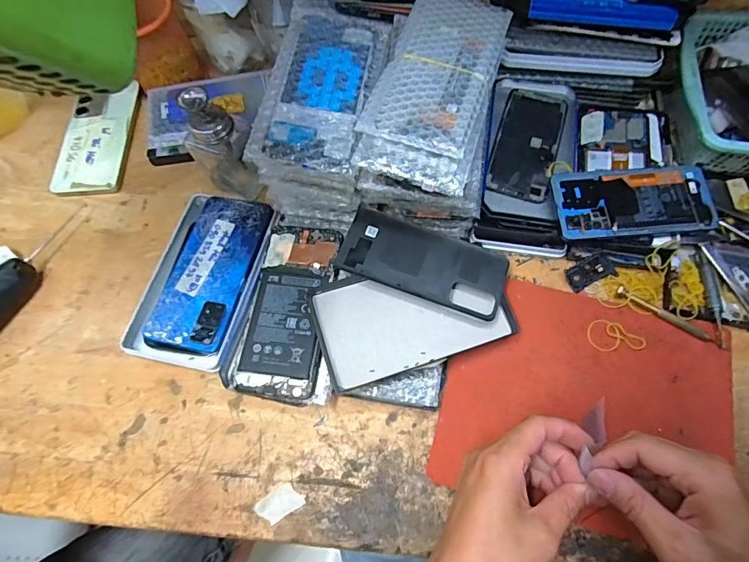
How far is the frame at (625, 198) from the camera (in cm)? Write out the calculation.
Edges: (556, 208), (712, 197)
Physical size parallel to the image plane ≈ 15.5 cm
Size in pixels = sqrt((712 - 556)^2 + (208 - 197)^2) = 156 px
Focal length ≈ 430 px
Distance from the camera = focal length * physical size / size in pixels = 430 * 15.5 / 156 = 42.7 cm
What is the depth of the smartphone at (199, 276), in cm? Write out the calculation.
Edges: (239, 199), (176, 352)
Physical size parallel to the image plane ≈ 16.5 cm
Size in pixels = sqrt((239 - 176)^2 + (352 - 199)^2) = 165 px
Distance from the camera = focal length * physical size / size in pixels = 430 * 16.5 / 165 = 43.0 cm
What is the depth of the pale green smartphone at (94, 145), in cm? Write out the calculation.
Edges: (133, 81), (107, 193)
Physical size parallel to the image plane ≈ 13.6 cm
Size in pixels = sqrt((133 - 107)^2 + (193 - 81)^2) = 115 px
Distance from the camera = focal length * physical size / size in pixels = 430 * 13.6 / 115 = 50.9 cm
